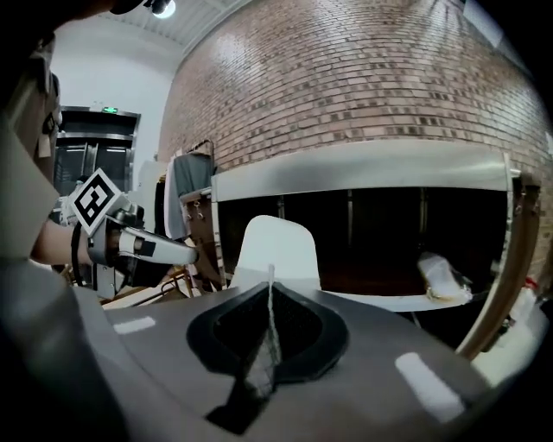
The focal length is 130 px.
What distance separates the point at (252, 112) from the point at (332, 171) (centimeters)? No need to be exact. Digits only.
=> 104
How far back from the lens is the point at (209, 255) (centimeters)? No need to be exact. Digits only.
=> 41
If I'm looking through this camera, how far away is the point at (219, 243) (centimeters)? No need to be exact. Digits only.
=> 37
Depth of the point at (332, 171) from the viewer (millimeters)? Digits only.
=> 202
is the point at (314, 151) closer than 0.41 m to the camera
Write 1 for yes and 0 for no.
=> 1
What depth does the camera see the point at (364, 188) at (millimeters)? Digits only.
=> 184
